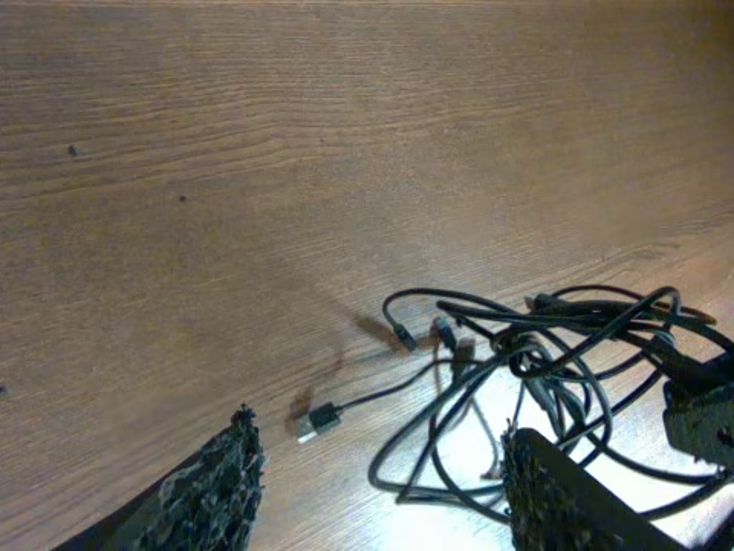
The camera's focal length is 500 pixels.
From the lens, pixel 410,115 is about 0.382 m away.
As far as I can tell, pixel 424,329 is 0.368 m from the camera.
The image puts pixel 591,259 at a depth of 0.465 m.
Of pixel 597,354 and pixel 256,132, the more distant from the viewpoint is pixel 597,354.
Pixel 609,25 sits 0.516 m from the camera.
